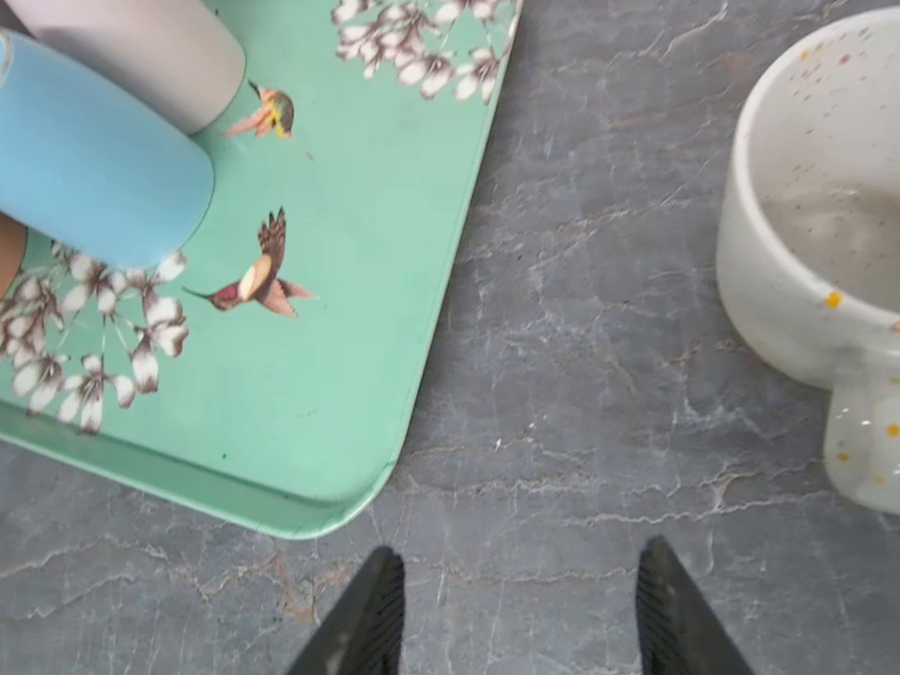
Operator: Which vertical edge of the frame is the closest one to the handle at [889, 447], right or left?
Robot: right
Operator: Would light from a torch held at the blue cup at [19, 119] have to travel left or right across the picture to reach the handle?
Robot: right
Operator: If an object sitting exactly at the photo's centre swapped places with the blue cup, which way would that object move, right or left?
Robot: left
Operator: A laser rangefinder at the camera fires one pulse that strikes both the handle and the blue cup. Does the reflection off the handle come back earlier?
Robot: yes
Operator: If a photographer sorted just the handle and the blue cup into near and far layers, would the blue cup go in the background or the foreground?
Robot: the background
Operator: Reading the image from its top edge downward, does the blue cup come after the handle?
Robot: no
